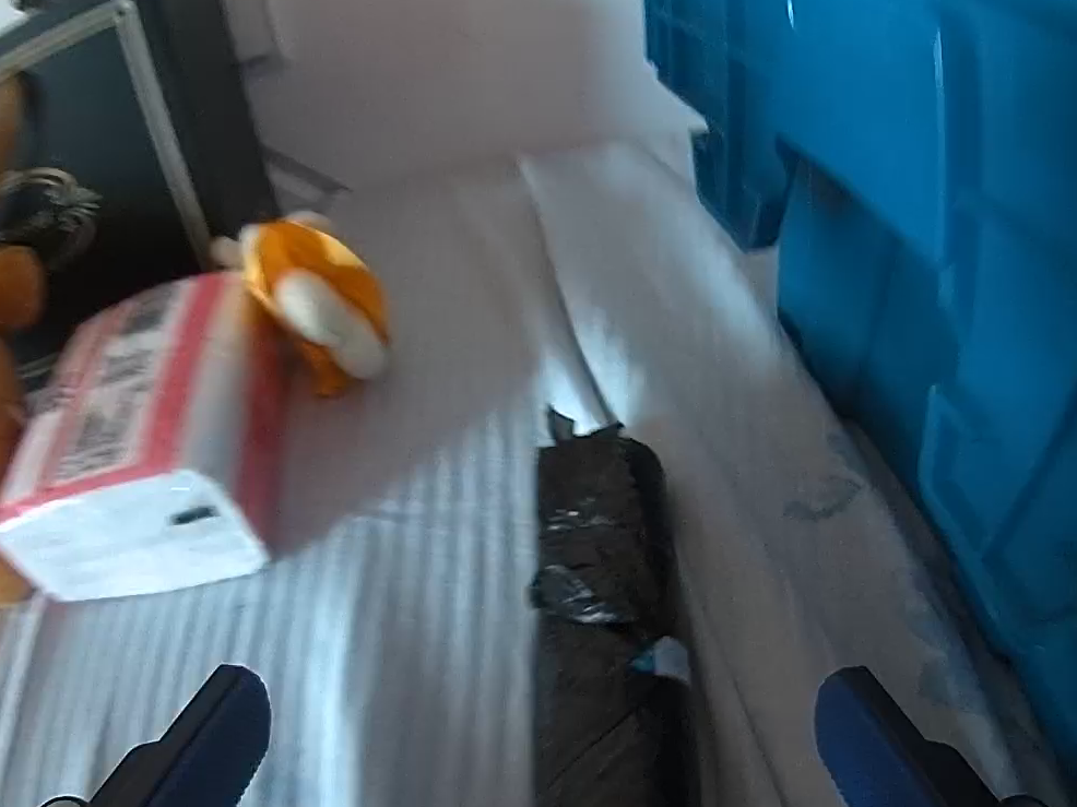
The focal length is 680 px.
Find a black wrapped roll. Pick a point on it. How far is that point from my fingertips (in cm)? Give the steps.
Where the fingertips would meet: pixel (552, 660), depth ≈ 12.9 cm
Black wrapped roll: pixel (611, 713), depth ≈ 12.9 cm
Ahead = object depth - fingertip depth = 12.9 - 12.9 = 0.0 cm
Right of the fingertips ≈ 1.2 cm
Down from the fingertips ≈ 1.1 cm
Total distance = √(ahead² + right² + down²) = √(0.0² + 1.2² + 1.1²) = 1.6 cm
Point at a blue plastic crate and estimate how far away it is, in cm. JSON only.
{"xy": [1048, 222], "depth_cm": 6.9}
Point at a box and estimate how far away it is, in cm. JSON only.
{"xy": [152, 440], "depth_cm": 15.9}
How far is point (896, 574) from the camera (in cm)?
16.1
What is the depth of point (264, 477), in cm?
19.6
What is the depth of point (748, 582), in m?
0.165
